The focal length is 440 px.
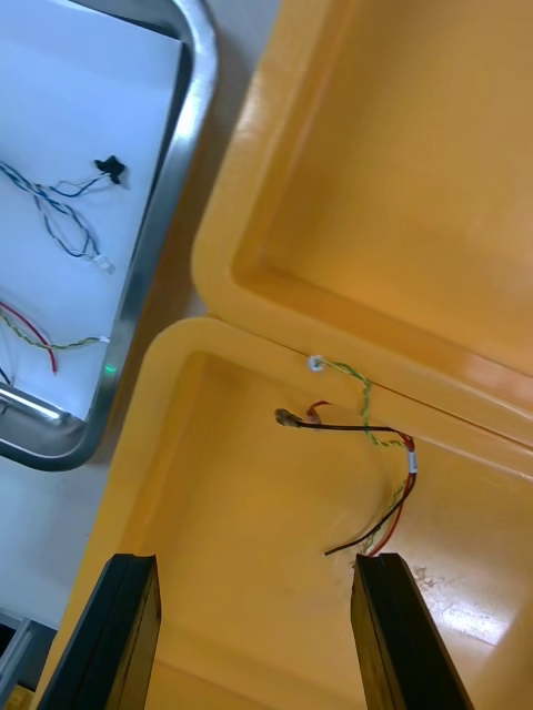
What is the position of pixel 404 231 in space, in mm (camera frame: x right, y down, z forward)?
(75, -63, 222)

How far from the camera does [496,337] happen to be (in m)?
0.231

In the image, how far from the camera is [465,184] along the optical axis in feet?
0.697

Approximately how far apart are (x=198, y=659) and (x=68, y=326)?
0.855 ft

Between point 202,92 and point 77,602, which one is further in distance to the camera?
point 77,602

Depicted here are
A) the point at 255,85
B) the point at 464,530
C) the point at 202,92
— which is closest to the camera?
the point at 255,85

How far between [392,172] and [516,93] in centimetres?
6.3

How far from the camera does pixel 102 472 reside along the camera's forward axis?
0.289m

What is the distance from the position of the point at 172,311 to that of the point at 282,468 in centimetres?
11.6

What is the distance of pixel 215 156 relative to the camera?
0.736 ft

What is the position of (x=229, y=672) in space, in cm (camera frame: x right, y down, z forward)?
(-2.1, 23.7, 32.2)

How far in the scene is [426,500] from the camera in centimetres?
26.4

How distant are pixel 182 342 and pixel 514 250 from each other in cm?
17.1

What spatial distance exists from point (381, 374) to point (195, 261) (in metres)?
0.088

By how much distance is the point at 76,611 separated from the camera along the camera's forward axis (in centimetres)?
23.6

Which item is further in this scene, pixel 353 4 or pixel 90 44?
pixel 90 44

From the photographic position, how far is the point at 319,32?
0.147 m

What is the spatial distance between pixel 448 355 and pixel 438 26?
0.492 ft

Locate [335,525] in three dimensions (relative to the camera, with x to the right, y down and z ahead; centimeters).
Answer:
(5.0, 10.8, 27.6)

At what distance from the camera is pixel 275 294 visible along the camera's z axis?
0.618 feet

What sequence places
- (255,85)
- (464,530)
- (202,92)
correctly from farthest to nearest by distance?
1. (464,530)
2. (202,92)
3. (255,85)

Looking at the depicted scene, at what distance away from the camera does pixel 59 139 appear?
0.229 metres

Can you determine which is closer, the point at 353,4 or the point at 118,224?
the point at 353,4
